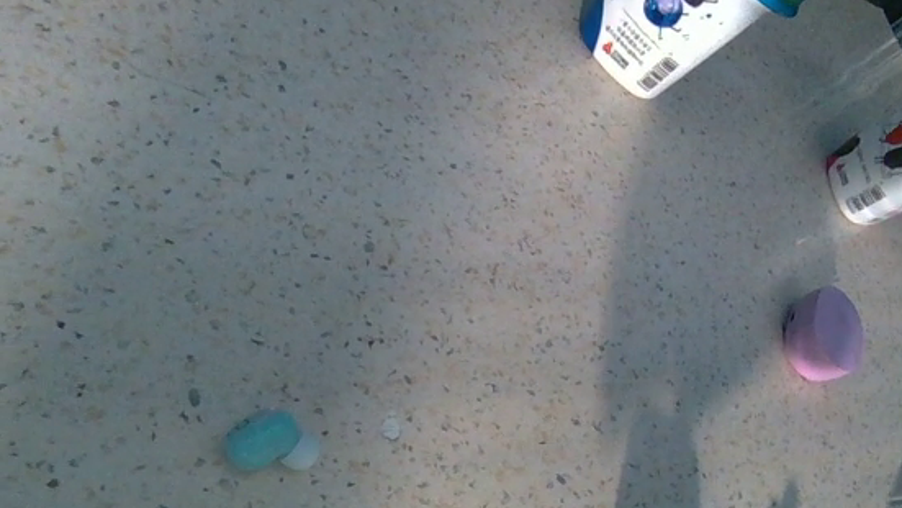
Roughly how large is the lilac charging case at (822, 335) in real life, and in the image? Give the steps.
True size ≈ 4.9 cm
Edge pixels: (804, 298), (842, 376)
Size in pixels = √((842 − 804)² + (376 − 298)²) = 87 px
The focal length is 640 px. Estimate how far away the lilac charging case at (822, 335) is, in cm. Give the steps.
Depth = focal length × true size / size in pixels = 640 × 4.9 / 87 = 36.0 cm
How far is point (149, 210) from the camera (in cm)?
20.8
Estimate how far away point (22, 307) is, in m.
0.180
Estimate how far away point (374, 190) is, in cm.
25.8
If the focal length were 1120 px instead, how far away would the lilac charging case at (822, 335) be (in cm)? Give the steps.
Depth = focal length × true size / size in pixels = 1120 × 4.9 / 87 = 63.1 cm
